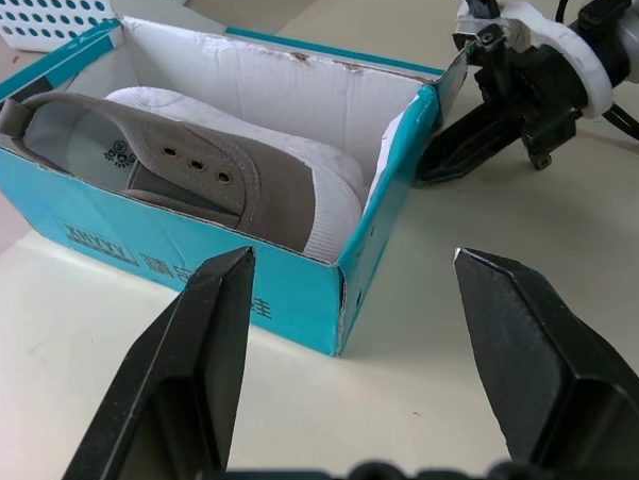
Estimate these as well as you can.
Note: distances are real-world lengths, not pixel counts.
distance from point (79, 279) to point (486, 86) is roughly 11.0 inches
distance from point (415, 461) to point (82, 312) is roughly 7.8 inches
distance from point (257, 197) to point (160, 177) is roughly 1.8 inches
The distance from the camera to point (82, 312) is 9.5 inches.
Point (79, 279) is at a depth of 10.0 inches.
Comparing point (486, 86) with point (415, 461), the object at greater depth is point (486, 86).
Given point (338, 75) and point (160, 177), the farther one from the lens is point (338, 75).
The picture puts point (257, 197) at a depth of 7.8 inches.
